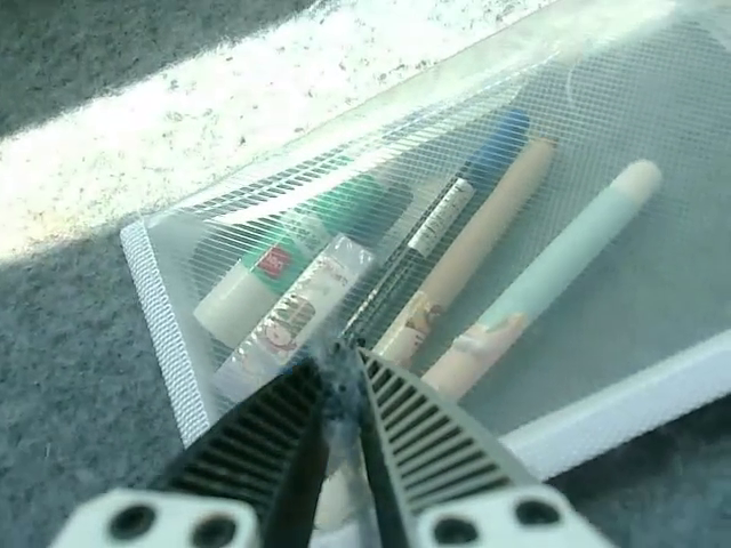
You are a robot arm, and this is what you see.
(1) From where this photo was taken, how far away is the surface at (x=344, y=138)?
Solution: Roughly 192 millimeters from the viewpoint.
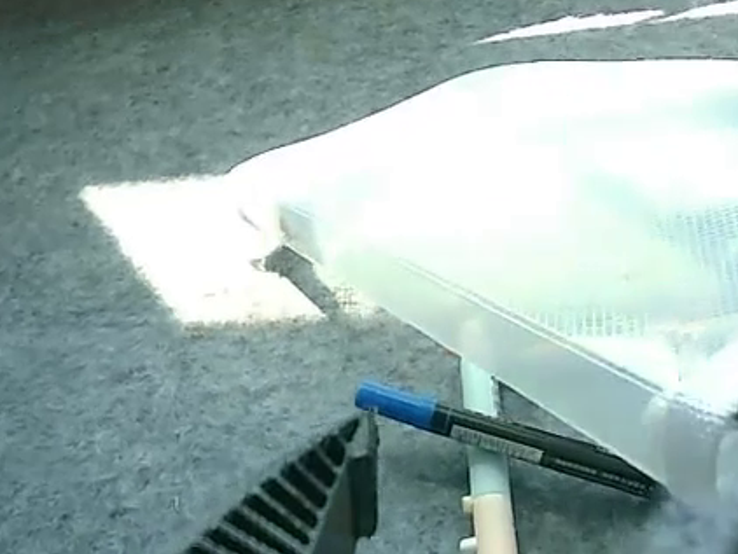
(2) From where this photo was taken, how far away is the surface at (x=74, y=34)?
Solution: Roughly 420 millimeters from the viewpoint.
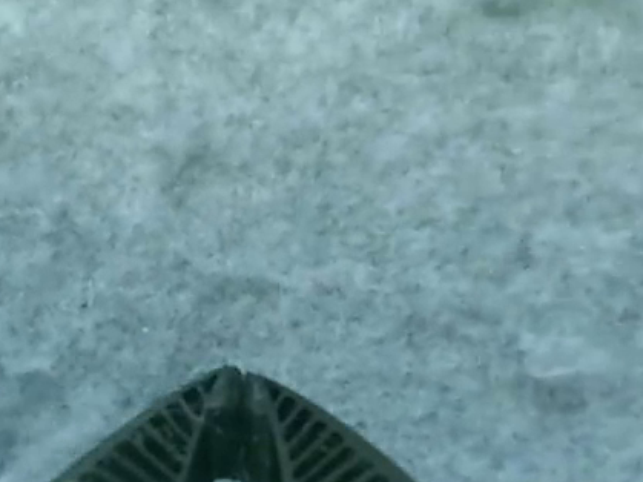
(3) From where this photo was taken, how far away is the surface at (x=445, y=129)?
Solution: Roughly 148 millimeters from the viewpoint.
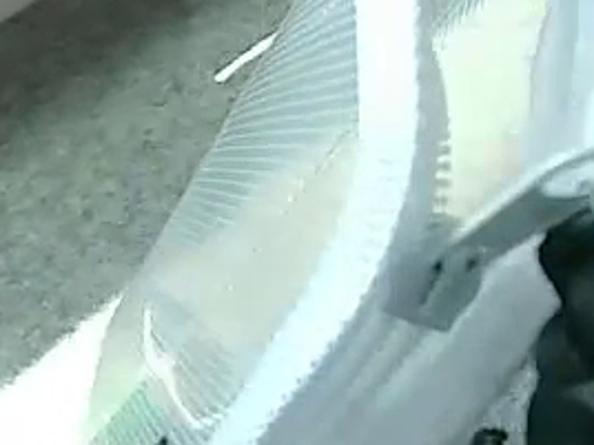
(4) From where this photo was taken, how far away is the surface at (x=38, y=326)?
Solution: Roughly 357 millimeters from the viewpoint.
